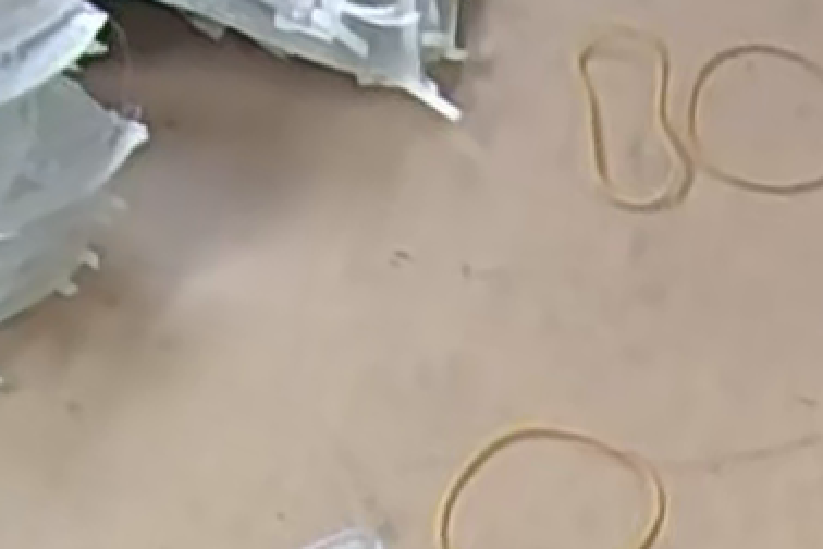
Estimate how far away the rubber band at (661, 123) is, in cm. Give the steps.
Edges: (611, 27), (652, 213)
Real span ≈ 5.0 cm
Span in the image = √((652 - 611)² + (213 - 27)²) = 190 px
Focal length ≈ 1730 px
Depth = focal length × real span / span in the image = 1730 × 5.0 / 190 = 45.5 cm
